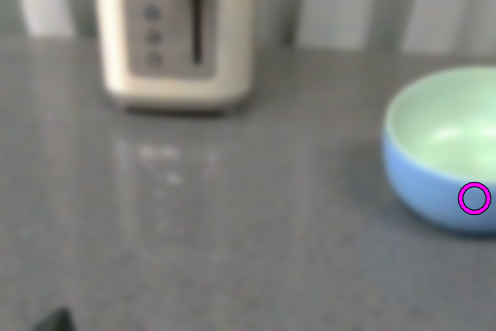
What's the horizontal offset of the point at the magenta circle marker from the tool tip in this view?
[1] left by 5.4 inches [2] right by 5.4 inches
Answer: [2] right by 5.4 inches
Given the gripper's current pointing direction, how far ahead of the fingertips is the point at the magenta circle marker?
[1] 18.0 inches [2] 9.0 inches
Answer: [2] 9.0 inches
